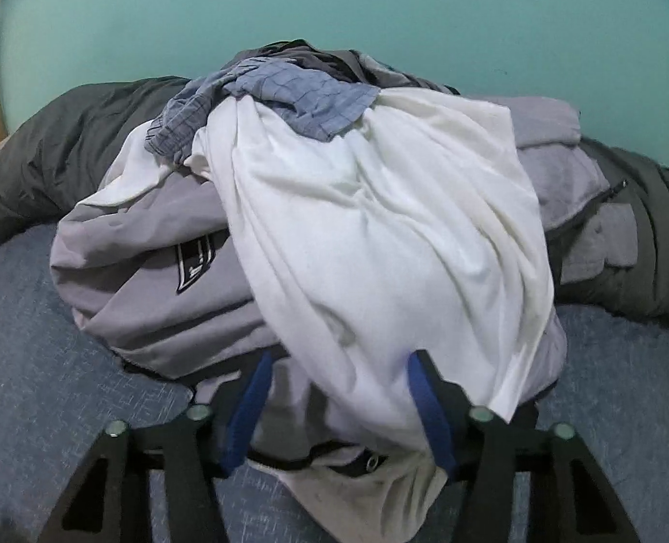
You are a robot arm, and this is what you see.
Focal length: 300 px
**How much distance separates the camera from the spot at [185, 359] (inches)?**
6.0

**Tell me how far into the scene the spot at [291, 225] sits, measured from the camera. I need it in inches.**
4.9

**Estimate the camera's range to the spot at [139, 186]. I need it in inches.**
7.8

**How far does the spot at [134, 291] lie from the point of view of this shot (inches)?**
5.7

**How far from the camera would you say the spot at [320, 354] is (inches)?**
4.9

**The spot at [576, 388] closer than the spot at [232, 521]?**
No.

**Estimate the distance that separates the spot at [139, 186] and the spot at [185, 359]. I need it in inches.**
5.8

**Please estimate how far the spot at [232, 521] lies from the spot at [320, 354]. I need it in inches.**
6.0

